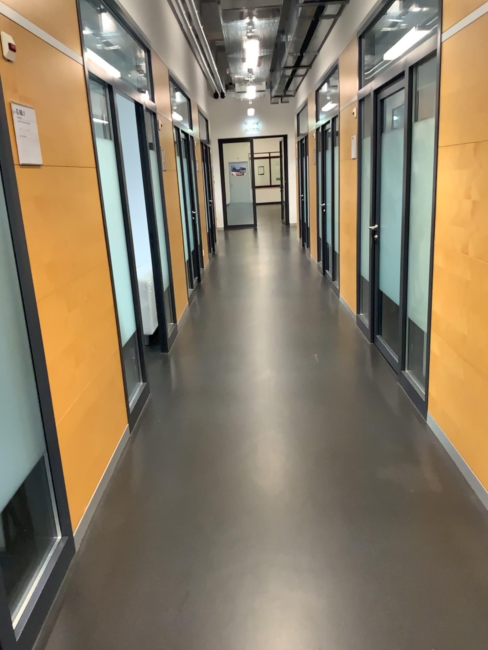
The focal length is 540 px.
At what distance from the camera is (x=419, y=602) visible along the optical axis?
1.92 metres

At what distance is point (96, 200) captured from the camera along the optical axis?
2842 mm

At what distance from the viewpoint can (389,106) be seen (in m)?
3.92

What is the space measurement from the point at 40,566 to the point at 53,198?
1.43 m

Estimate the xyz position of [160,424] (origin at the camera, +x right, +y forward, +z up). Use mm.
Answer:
(-525, 3416, -674)

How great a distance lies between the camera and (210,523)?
242 centimetres

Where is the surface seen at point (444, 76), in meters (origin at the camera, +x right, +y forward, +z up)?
(0.94, 2.50, 1.12)

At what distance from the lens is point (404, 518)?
2.37 metres

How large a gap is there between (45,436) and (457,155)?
86.8 inches

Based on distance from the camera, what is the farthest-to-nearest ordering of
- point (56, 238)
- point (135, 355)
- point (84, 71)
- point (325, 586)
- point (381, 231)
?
point (381, 231)
point (135, 355)
point (84, 71)
point (56, 238)
point (325, 586)

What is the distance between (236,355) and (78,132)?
248 centimetres

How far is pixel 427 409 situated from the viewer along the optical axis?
9.99 ft

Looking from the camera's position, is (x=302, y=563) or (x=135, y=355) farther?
(x=135, y=355)

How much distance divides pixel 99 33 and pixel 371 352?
302 centimetres

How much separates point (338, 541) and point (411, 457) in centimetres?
81

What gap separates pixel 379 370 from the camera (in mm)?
4066

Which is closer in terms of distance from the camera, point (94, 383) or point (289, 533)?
point (289, 533)

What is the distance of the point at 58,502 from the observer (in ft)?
7.00

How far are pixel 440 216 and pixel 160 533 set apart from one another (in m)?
2.04

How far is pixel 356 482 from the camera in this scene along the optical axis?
2.66 m

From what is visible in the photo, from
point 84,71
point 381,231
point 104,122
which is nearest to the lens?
point 84,71

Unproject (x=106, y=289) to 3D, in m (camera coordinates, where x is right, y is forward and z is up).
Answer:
(-0.76, 3.02, 0.16)

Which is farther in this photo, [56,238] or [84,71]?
[84,71]
